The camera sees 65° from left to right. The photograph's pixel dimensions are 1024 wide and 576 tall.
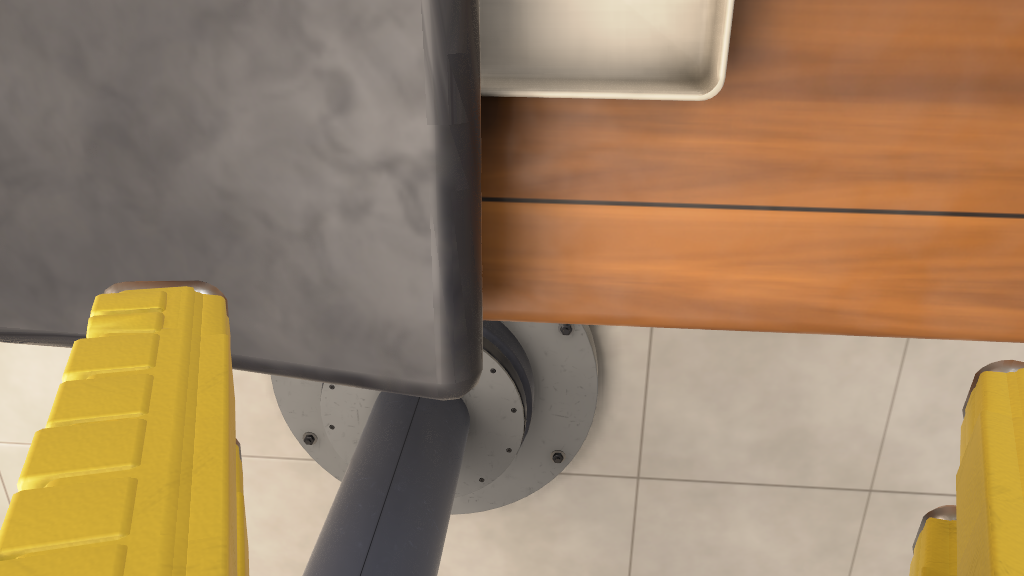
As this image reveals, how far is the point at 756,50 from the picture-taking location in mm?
372

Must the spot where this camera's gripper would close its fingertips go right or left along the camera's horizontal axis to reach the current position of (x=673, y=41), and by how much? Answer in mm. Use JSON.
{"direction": "right", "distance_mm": 61}

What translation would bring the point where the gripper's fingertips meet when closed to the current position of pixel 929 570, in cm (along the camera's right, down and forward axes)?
(5.4, 2.1, -1.5)

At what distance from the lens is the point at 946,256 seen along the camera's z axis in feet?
1.33

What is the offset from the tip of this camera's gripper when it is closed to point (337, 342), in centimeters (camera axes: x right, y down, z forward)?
(-9.4, 0.1, 23.3)

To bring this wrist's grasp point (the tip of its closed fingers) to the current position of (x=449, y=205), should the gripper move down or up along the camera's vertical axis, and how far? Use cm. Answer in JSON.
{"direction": "up", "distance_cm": 5.9}

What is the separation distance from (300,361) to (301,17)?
160 millimetres

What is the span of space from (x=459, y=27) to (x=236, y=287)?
0.16 metres

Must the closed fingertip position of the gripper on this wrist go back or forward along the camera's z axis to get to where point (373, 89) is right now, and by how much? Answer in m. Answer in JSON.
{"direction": "forward", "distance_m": 0.176}

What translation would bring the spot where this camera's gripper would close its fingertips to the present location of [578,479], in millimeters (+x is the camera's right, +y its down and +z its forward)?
(105, 315, 1287)

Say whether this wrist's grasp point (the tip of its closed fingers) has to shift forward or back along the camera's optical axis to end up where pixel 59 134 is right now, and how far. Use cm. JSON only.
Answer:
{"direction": "forward", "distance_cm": 22.2}

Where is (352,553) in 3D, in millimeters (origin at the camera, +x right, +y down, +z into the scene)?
(-173, 288, 875)

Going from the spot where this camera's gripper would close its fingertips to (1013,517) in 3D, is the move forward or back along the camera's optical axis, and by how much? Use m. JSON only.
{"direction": "back", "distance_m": 0.049}

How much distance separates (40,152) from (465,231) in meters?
0.20

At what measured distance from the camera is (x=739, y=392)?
1.33m

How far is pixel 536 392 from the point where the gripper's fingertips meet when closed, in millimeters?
1170

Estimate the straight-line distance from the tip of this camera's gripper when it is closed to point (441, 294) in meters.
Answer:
0.21

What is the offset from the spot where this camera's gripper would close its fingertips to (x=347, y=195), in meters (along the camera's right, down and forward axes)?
(-0.082, -0.064, 0.199)

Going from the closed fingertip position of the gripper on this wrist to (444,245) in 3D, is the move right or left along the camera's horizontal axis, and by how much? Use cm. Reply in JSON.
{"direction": "left", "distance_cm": 4.1}

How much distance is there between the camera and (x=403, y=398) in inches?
45.22
